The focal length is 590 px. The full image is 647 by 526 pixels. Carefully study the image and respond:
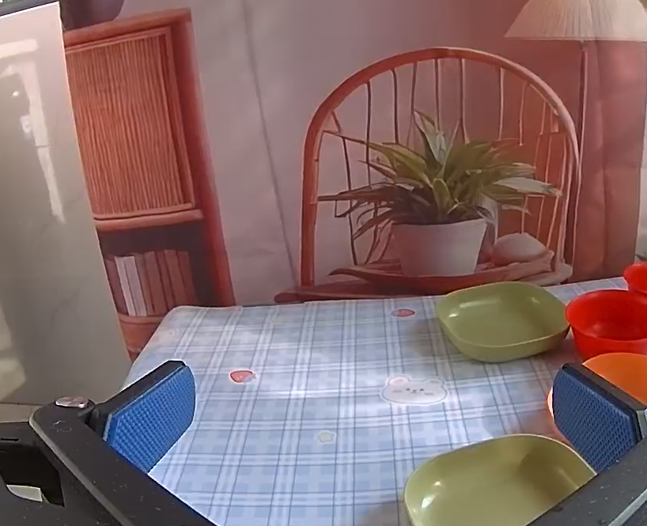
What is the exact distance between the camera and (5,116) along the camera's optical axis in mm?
1220

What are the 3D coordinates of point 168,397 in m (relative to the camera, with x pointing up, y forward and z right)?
(-0.032, 0.134, -0.037)

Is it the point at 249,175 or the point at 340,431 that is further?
the point at 249,175

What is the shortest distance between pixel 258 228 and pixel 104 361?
0.836 metres

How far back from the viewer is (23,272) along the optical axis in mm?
1382

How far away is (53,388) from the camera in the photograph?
1515 millimetres

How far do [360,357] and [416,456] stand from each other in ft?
0.589

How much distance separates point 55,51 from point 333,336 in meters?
0.934

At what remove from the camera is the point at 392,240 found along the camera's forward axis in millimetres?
851

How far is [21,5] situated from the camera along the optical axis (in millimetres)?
1106

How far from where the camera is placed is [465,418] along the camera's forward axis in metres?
0.525

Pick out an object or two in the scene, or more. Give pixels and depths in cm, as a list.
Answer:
- printed backdrop (422, 9): 71.3 cm

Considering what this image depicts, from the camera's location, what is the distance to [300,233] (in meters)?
0.856

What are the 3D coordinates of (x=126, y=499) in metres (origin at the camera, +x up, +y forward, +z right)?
(-0.031, 0.069, -0.026)

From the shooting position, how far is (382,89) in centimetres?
76.1

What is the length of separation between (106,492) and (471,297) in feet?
2.172

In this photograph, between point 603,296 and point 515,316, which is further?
point 515,316

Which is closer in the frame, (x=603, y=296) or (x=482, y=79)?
(x=603, y=296)
